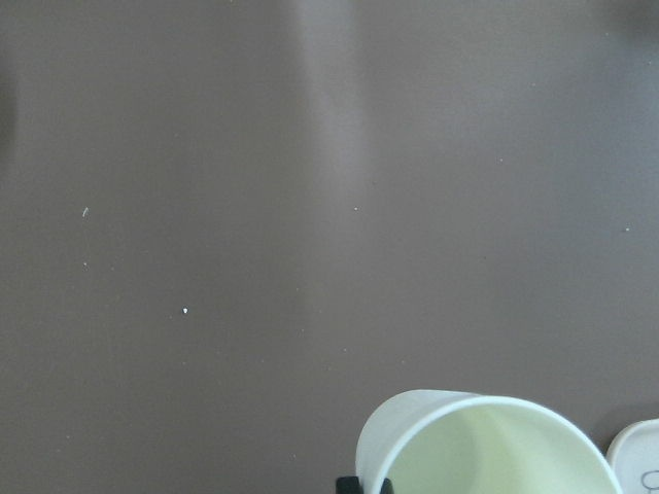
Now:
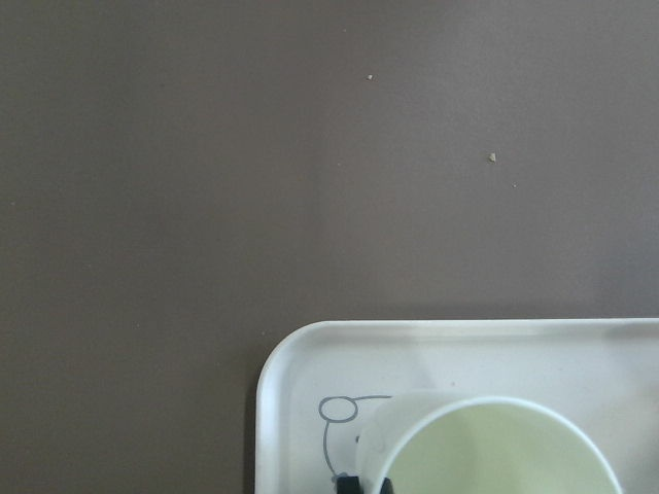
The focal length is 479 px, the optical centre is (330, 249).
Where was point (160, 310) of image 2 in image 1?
hidden
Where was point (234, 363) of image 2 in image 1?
hidden
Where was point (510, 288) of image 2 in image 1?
out of view
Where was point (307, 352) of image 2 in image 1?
[629, 443]
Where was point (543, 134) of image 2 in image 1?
out of view
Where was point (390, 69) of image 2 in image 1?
[638, 220]
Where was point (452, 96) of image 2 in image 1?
out of view
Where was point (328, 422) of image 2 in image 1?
[652, 490]
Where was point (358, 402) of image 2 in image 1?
out of view
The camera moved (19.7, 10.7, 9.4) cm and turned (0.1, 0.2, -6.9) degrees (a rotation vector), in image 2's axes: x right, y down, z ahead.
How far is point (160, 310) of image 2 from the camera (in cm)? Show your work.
Same point in image 1: hidden, so can't triangulate
Depth ~ 23.4 cm
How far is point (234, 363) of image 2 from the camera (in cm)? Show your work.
Same point in image 1: hidden, so can't triangulate
Depth ~ 23.2 cm
